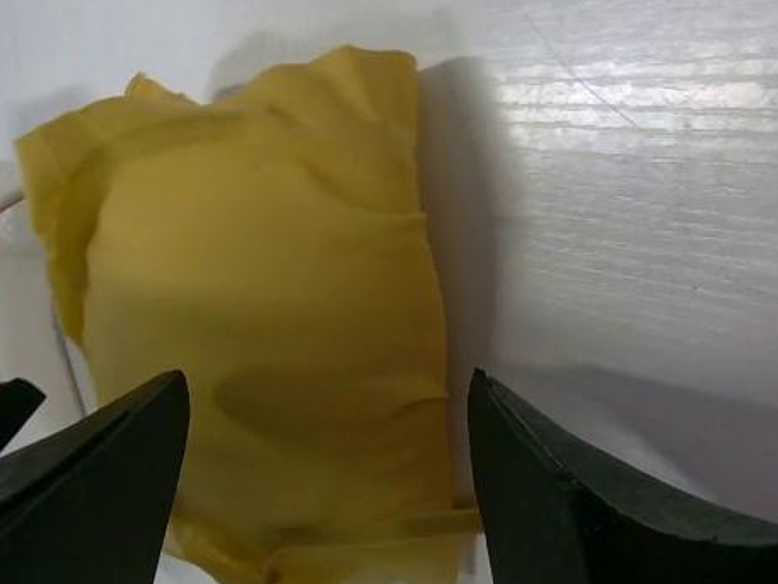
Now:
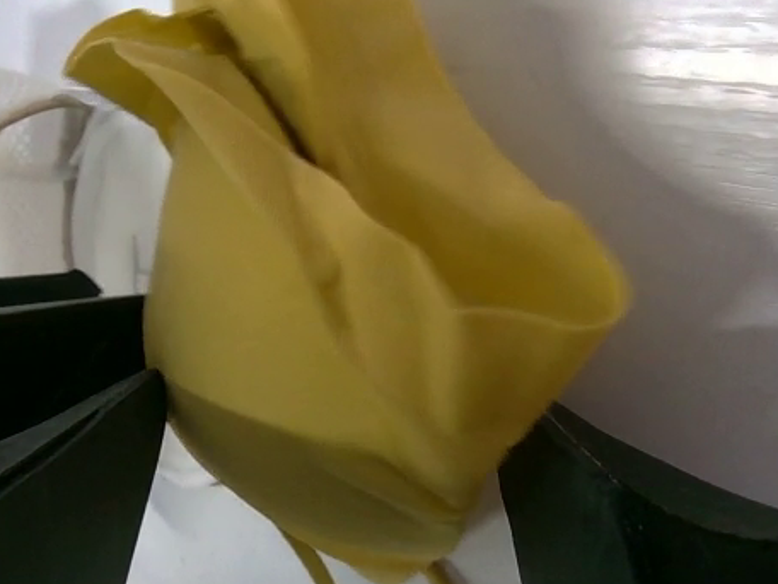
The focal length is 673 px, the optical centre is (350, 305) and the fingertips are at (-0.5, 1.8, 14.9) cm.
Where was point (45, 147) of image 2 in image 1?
[25, 233]
